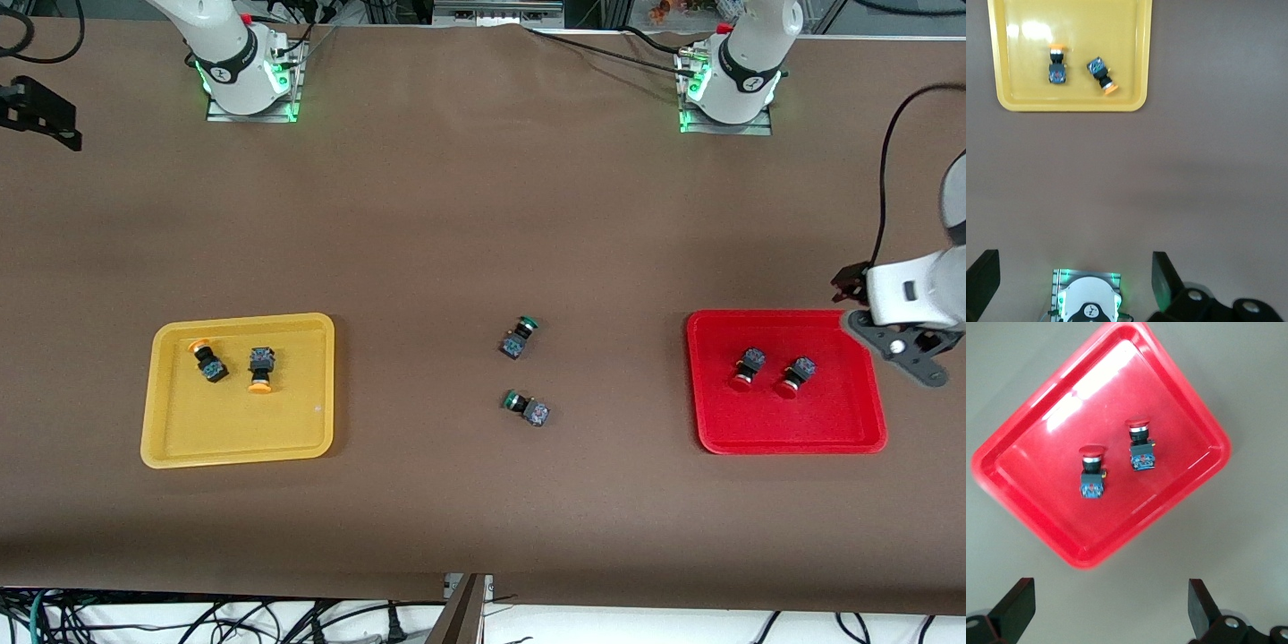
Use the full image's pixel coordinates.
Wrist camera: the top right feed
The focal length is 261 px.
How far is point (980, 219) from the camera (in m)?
0.692
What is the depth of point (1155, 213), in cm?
68.9
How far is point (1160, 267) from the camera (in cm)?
13.0
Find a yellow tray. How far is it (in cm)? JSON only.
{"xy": [1026, 74], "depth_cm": 59.1}
